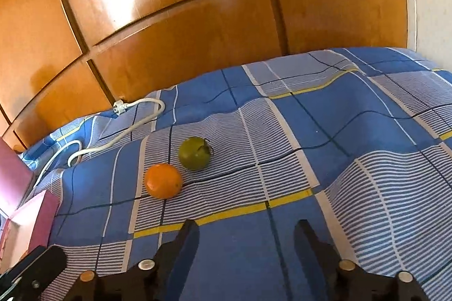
<question>I want to know how far the green fruit at (195, 152) is from the yellow fruit at (163, 180).</question>
<answer>Looks like 0.041 meters.</answer>
<question>From this photo, how wide is the green fruit at (195, 152)?</question>
<answer>0.033 meters wide.</answer>
